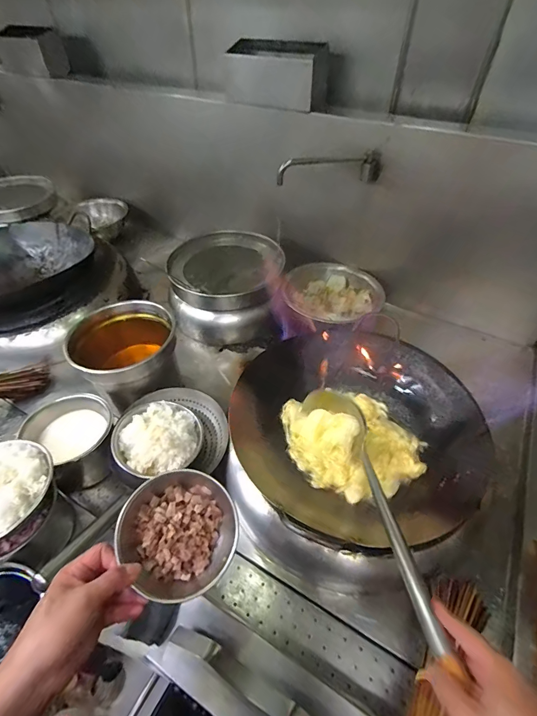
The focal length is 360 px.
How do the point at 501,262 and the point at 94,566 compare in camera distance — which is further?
the point at 501,262

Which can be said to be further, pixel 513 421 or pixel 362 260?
pixel 362 260

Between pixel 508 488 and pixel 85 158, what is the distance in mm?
2135

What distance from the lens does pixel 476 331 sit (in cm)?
110.0

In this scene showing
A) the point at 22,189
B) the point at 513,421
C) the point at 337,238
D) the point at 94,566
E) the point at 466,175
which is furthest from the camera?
the point at 22,189

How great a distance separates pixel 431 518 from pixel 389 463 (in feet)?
0.354

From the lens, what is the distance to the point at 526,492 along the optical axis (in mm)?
717

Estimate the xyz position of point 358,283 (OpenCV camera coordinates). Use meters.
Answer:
(0.288, -0.238, 1.154)

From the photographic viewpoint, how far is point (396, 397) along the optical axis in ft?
2.506

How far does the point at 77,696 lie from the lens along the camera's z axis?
1061mm

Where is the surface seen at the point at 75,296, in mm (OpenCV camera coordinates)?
(-561, -180, 1048)

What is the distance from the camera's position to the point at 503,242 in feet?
3.198

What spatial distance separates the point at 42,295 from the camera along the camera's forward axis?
39.41 inches

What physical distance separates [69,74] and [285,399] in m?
1.610

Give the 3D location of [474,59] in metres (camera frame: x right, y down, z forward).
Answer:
(0.491, -0.711, 0.864)

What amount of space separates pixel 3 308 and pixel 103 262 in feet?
0.960

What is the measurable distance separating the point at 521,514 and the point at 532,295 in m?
0.614

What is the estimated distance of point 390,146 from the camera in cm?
92.6

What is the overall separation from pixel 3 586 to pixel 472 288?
126.2 centimetres

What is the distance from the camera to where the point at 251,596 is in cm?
61.8

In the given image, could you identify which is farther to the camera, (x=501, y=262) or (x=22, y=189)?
(x=22, y=189)

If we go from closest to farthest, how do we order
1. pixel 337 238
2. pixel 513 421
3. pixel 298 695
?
pixel 298 695 → pixel 513 421 → pixel 337 238

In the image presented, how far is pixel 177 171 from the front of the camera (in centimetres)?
147.5
